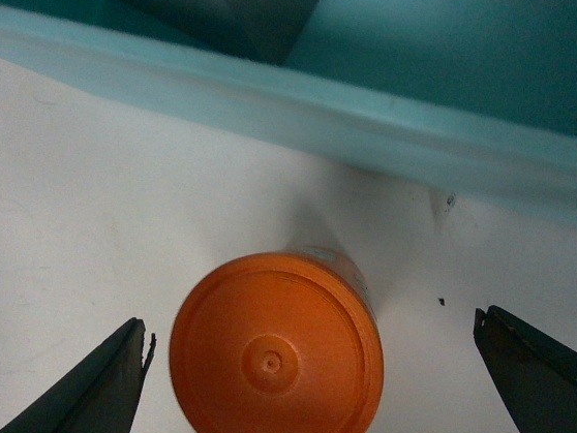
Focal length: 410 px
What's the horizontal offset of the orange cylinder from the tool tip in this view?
left: 5 mm
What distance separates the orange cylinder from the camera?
about 86 mm
